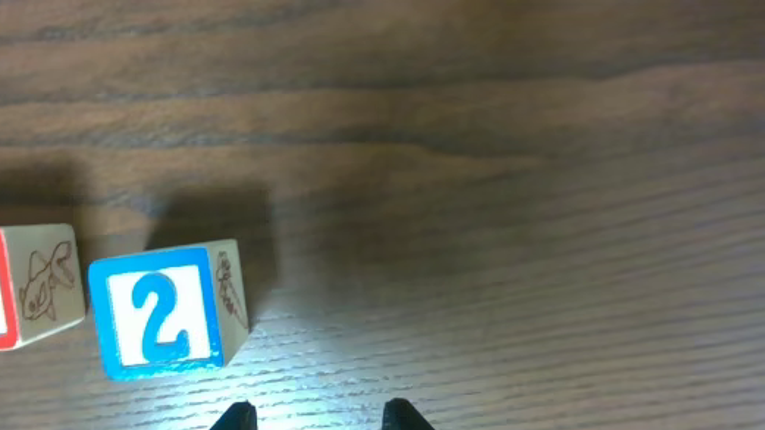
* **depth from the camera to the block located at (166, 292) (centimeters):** 10.9
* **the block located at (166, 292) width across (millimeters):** 37
